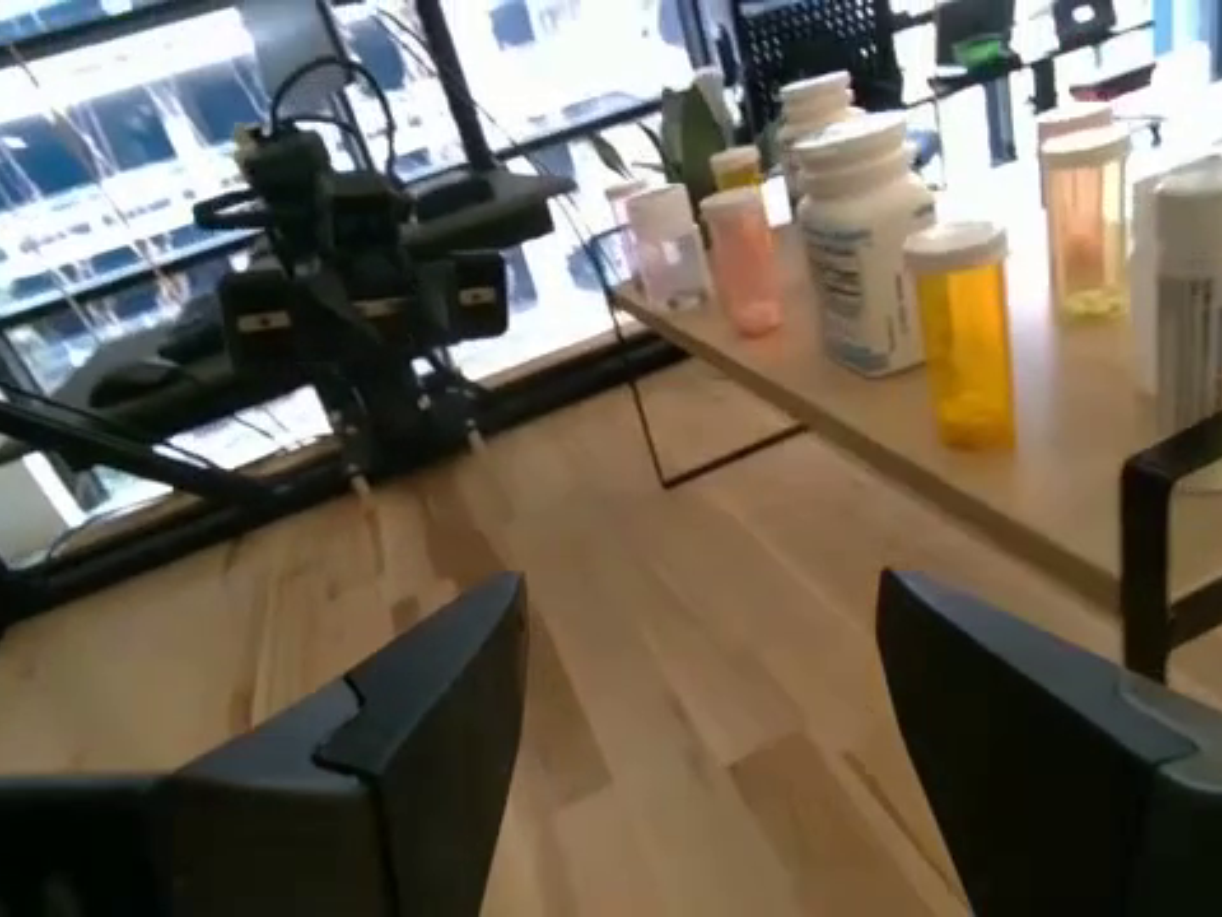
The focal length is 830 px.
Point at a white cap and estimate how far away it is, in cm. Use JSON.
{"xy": [953, 245], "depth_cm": 21.4}
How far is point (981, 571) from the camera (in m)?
0.408
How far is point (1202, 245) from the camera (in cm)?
17.1
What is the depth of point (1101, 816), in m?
0.064
